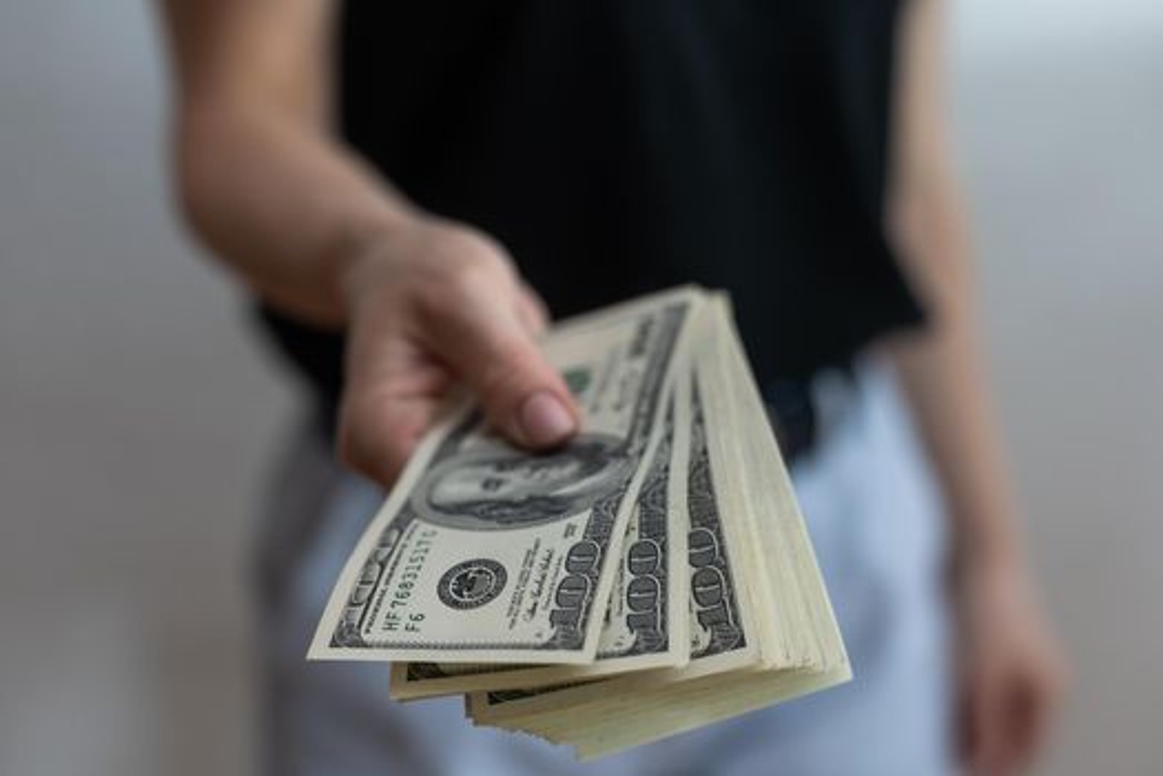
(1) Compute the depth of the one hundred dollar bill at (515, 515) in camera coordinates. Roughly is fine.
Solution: The one hundred dollar bill at (515, 515) appears at a camera distance of 45 cm.
